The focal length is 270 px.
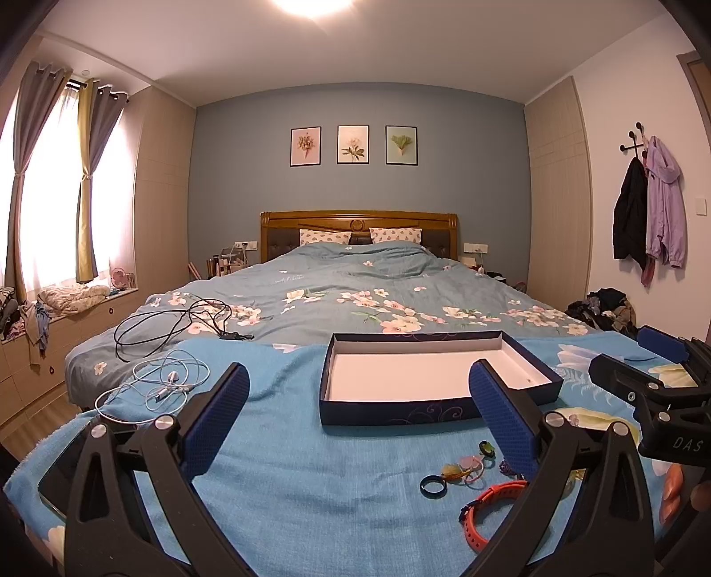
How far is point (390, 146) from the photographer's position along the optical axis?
227.5 cm

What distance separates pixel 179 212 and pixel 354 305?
8.315 feet

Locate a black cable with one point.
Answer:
(177, 322)

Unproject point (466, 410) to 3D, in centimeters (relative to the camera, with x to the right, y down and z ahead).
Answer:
(11.5, 13.2, 25.5)

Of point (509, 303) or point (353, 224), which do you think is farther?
point (353, 224)

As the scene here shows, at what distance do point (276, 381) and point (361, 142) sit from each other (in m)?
2.434

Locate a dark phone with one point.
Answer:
[66,470]

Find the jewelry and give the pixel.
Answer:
[493,506]

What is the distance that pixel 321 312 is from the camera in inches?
29.11

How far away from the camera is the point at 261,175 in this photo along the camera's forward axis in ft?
7.794

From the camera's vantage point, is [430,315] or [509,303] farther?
[509,303]

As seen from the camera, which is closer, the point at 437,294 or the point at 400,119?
the point at 437,294

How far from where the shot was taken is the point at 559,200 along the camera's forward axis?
72.29 inches

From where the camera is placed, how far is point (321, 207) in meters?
2.422

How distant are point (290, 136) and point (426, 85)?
144.5cm

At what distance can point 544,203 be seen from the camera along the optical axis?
2.059 meters

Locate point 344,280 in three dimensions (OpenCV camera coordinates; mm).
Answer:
(-59, -24, 1162)

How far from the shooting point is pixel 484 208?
2347 millimetres

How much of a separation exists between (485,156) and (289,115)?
6.390 ft

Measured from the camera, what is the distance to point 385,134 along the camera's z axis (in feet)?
7.389
